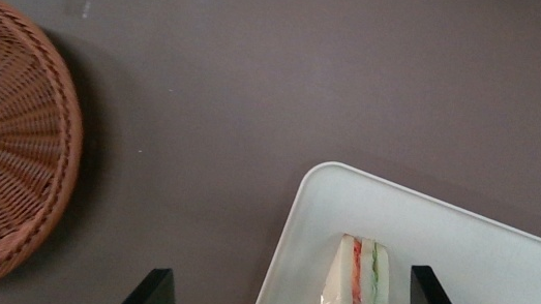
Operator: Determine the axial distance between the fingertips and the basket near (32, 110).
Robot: The basket near (32, 110): 25.6 cm.
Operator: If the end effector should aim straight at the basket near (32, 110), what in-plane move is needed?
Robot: Needs 28.2 cm to the left and 2.7 cm up to point at the basket near (32, 110).
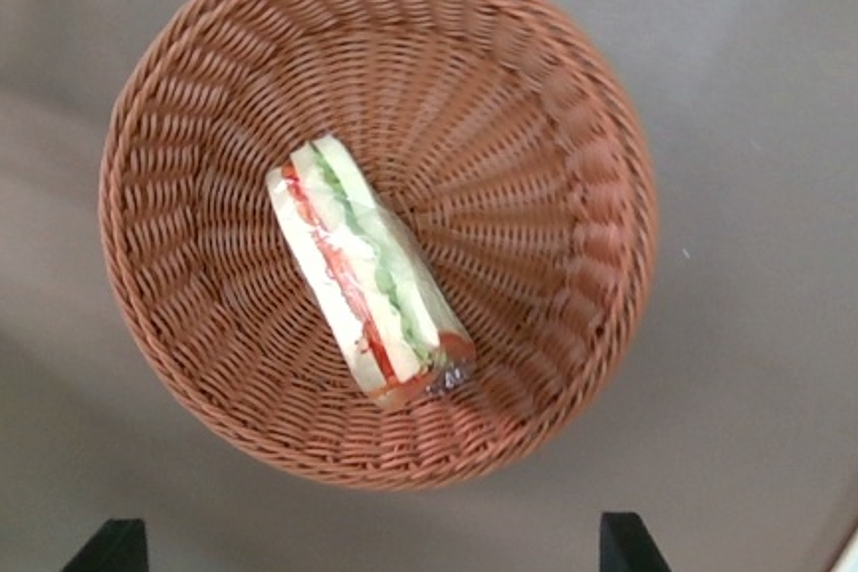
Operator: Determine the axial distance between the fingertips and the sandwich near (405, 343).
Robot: The sandwich near (405, 343): 17.9 cm.
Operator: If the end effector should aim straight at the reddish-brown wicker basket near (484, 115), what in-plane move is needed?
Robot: Needs 4.6 cm to the right and 7.9 cm up to point at the reddish-brown wicker basket near (484, 115).
